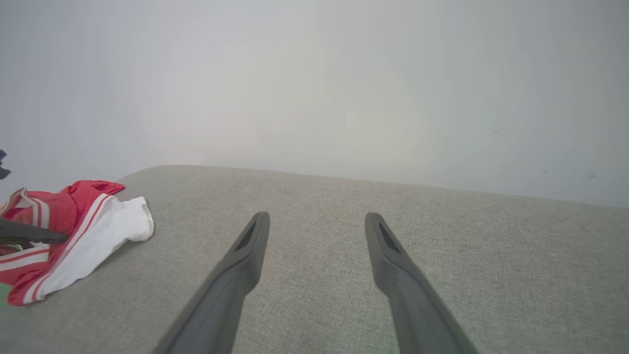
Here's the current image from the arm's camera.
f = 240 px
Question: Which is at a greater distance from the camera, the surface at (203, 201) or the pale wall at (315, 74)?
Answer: the pale wall at (315, 74)

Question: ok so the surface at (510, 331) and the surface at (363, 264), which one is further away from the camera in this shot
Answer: the surface at (363, 264)

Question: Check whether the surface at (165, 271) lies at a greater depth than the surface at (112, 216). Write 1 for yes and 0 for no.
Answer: 0

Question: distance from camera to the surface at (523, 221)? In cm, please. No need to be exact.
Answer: 23 cm

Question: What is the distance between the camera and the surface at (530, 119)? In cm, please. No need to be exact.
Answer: 33 cm

